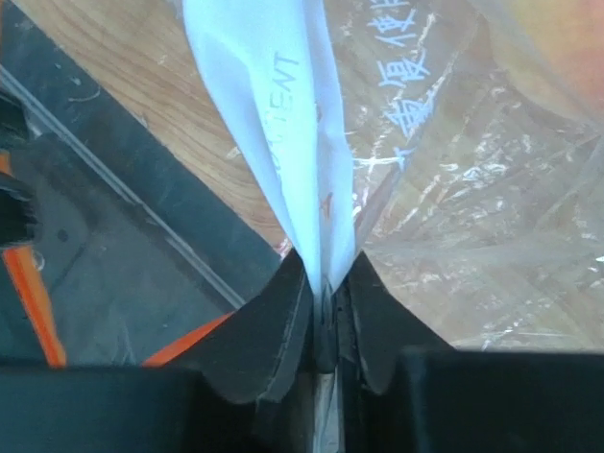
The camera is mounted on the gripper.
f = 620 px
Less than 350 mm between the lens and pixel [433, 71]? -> yes
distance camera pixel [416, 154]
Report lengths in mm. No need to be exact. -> 249
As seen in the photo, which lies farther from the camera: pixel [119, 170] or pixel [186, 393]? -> pixel [119, 170]
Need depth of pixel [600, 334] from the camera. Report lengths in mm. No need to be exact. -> 244
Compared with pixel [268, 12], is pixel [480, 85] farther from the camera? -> yes
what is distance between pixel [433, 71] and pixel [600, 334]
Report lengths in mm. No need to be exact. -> 124
